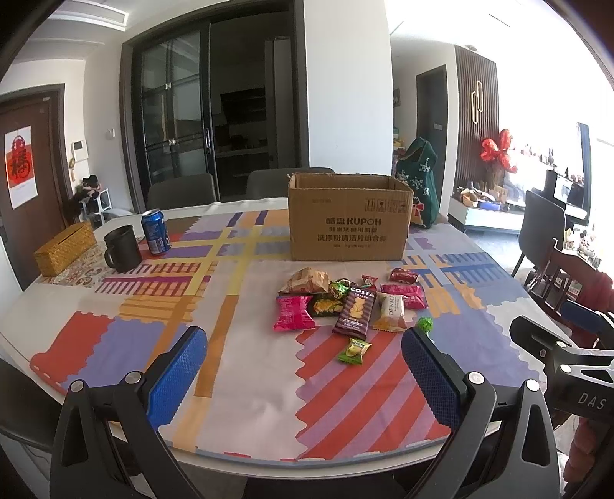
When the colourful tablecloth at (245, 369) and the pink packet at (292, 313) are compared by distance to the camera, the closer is the colourful tablecloth.
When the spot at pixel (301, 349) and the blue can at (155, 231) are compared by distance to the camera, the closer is the spot at pixel (301, 349).
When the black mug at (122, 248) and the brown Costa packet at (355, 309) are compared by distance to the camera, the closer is the brown Costa packet.
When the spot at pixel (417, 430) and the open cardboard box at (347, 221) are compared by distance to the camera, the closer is the spot at pixel (417, 430).
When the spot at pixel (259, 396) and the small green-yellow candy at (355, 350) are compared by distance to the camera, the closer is the spot at pixel (259, 396).
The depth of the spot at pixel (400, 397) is 215 mm.
